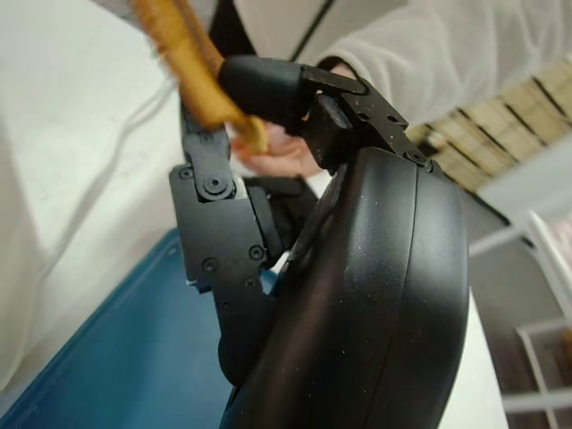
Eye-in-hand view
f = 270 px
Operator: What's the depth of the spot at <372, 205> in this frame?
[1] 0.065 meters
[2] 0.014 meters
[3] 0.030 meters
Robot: 1
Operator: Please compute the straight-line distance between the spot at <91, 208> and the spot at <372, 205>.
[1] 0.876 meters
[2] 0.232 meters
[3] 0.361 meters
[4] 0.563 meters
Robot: 2
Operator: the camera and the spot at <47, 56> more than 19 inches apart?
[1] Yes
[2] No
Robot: 2
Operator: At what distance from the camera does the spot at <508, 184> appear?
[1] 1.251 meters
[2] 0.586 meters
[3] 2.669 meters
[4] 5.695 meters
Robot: 3
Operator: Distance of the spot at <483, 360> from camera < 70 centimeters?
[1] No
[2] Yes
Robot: 2
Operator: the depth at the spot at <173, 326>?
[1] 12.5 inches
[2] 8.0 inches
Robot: 2
